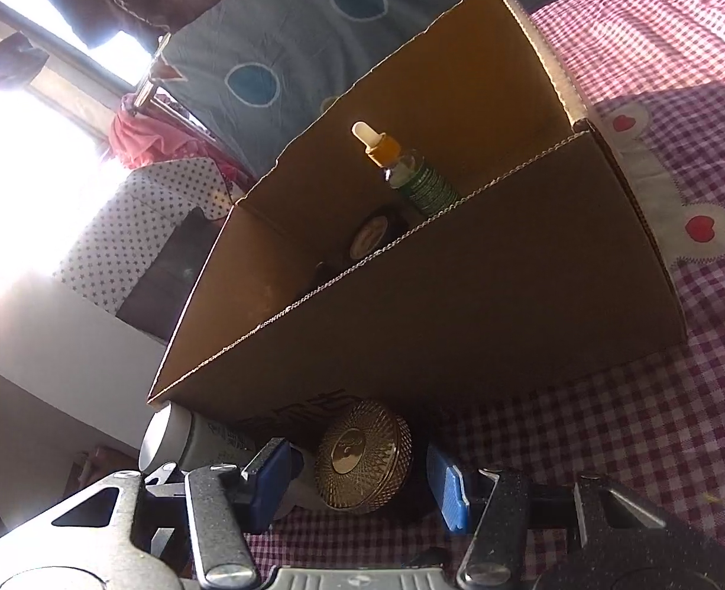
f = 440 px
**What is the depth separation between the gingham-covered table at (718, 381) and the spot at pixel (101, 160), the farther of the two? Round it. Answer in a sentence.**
The difference in camera distance, the spot at pixel (101, 160) minus the gingham-covered table at (718, 381), is 161 cm.

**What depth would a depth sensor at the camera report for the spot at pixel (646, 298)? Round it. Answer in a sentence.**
The spot at pixel (646, 298) is at a depth of 12 cm.

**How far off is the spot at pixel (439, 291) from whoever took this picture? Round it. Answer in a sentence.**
The spot at pixel (439, 291) appears at a camera distance of 14 cm.

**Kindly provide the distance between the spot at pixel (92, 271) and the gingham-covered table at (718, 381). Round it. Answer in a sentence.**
From the spot at pixel (92, 271) to the gingham-covered table at (718, 381) it is 121 cm.

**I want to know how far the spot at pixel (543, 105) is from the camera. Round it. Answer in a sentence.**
The spot at pixel (543, 105) sits 26 cm from the camera.

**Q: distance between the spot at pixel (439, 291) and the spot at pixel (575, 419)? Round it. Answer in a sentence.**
A straight line from the spot at pixel (439, 291) to the spot at pixel (575, 419) would be 8 cm long.

